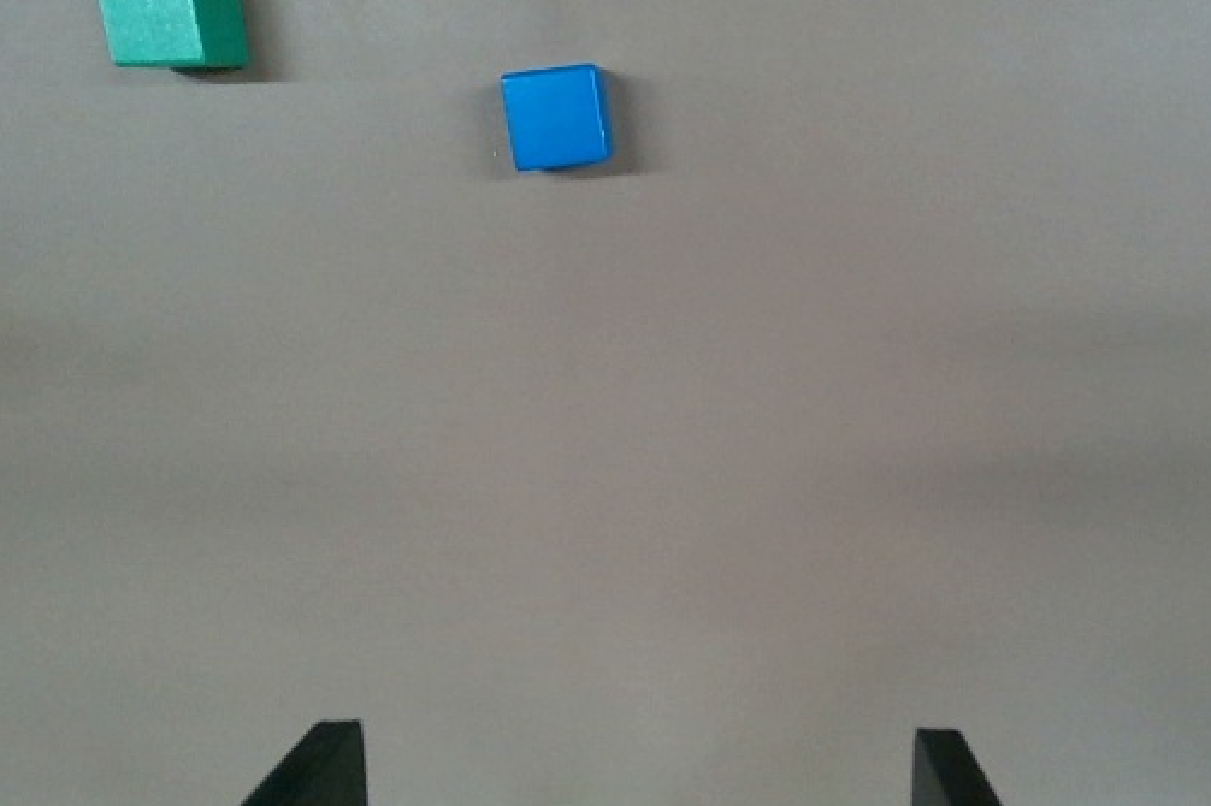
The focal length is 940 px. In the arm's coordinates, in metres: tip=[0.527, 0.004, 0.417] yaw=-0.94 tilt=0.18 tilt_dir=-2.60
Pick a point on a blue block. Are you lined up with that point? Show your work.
Blue block: at (557, 107)
Going straight down, the gripper lands at: (696, 311)
Offset right in the image ≈ -0.064 m
Offset up in the image ≈ 0.116 m
Image right, in the arm's axes = (cos(yaw), sin(yaw)) = (cos(-0.94), sin(-0.94)) = (0.590, -0.808)
Image up, in the arm's axes = (-sin(yaw), cos(yaw)) = (0.808, 0.590)
Move = offset right · image right + offset up · image up = -0.064 · (0.590, -0.808) + 0.116 · (0.808, 0.590) = (0.056, 0.120) m
Goal = tip + move = (0.527, 0.004) + (0.056, 0.120) = (0.583, 0.124) m
Distance to move = √(0.056² + 0.120²) = 0.132 m
Lined up (within 0.02 m)? 0.132 ≥ 0.02, so no
